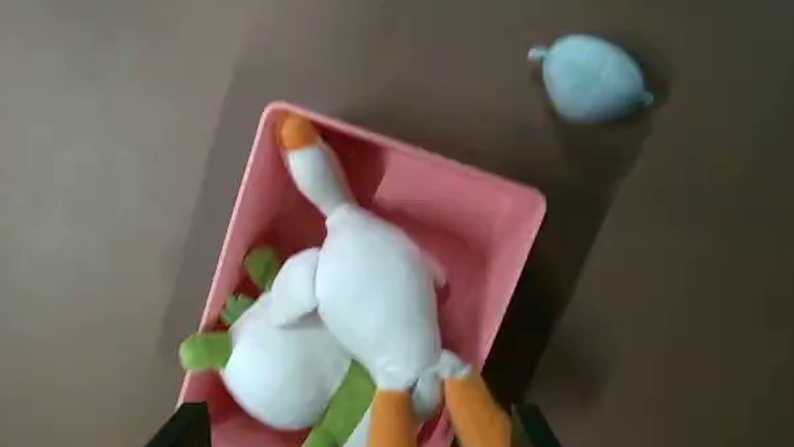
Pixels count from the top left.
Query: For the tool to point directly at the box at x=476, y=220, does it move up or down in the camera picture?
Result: up
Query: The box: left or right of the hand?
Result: right
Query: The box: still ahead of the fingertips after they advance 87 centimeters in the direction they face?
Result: No.
